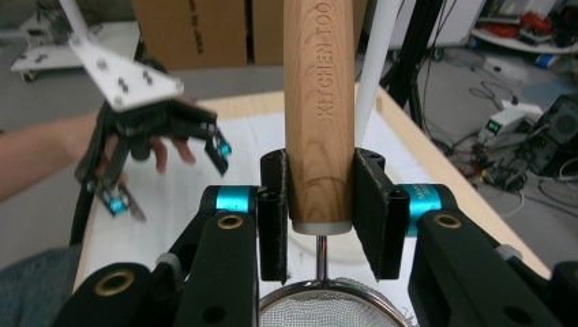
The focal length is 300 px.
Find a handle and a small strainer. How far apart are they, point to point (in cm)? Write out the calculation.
Handle: at (318, 40), depth: about 9.4 cm
Small strainer: at (323, 301), depth: about 9.4 cm
Gap in the image plane: about 8.3 cm
Depth gap = 9.4 - 9.4 = 0.0 cm
Straight-line distance = sqrt(gap in the image plane^2 + depth gap^2) = sqrt(8.3^2 + 0.0^2) = 8.3 cm
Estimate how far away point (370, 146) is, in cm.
52.8
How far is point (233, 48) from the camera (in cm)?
187.5
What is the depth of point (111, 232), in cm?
38.6
